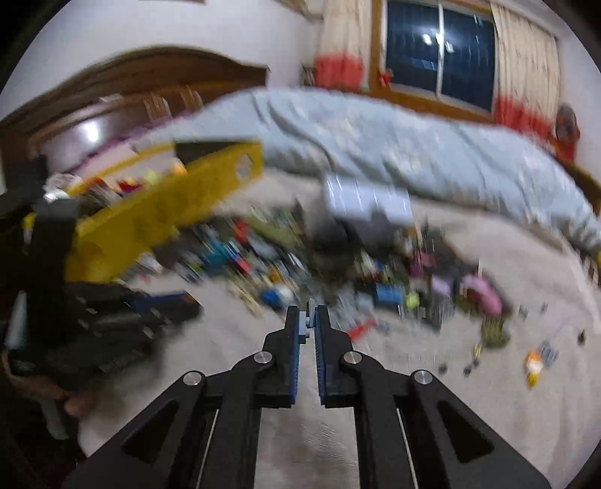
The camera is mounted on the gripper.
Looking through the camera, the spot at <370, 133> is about 52 centimeters away.
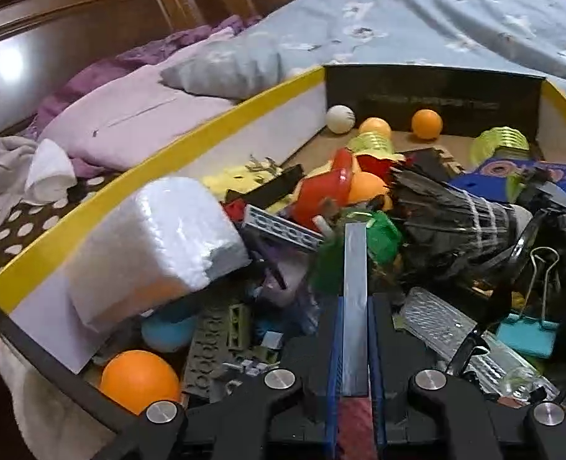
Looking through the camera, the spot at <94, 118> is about 59 centimeters away.
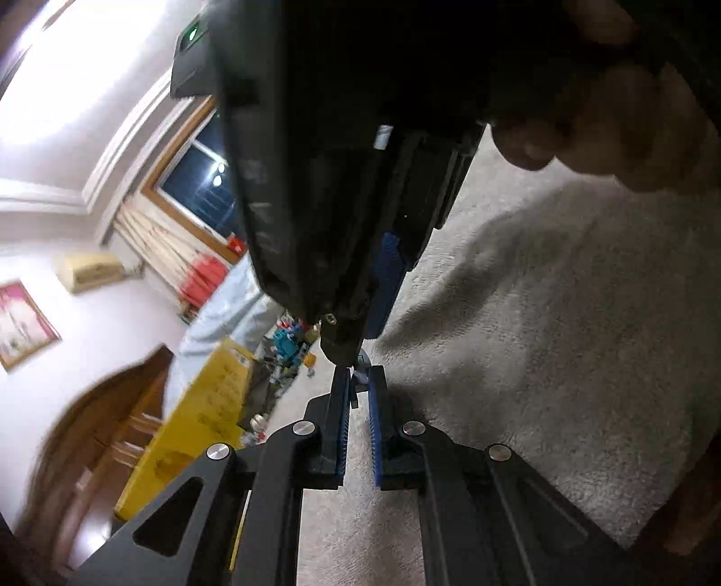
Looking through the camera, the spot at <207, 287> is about 235 centimeters away.
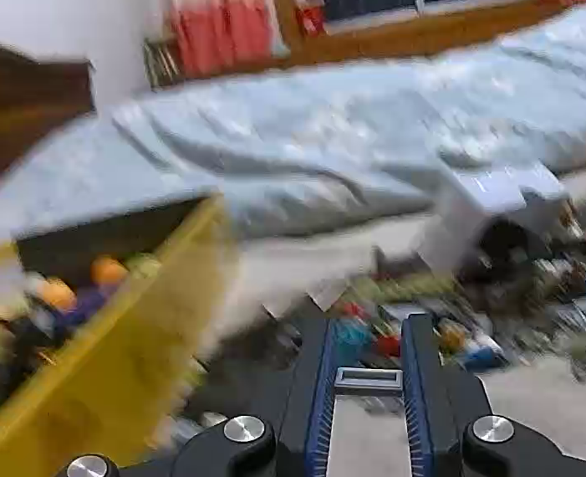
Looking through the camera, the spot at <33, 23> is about 175 centimeters away.
